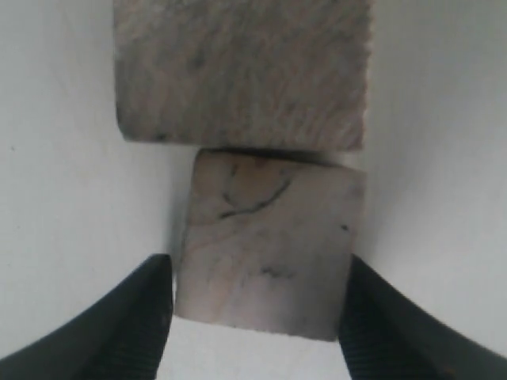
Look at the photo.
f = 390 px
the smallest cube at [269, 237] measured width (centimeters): 4
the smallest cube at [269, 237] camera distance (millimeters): 83
